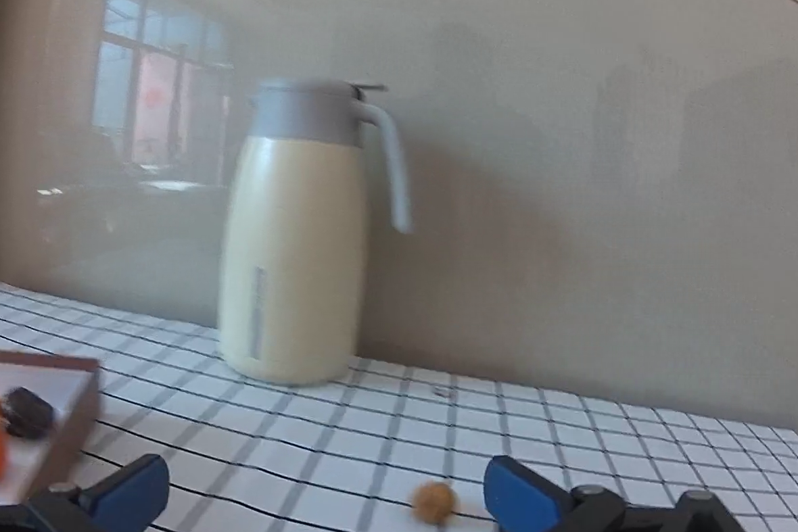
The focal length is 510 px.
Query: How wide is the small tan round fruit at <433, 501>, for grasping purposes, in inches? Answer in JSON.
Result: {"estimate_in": 1.1}
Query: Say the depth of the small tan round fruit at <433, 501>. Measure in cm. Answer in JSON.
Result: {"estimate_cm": 28.8}
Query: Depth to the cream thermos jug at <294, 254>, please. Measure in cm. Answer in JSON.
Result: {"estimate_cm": 42.3}
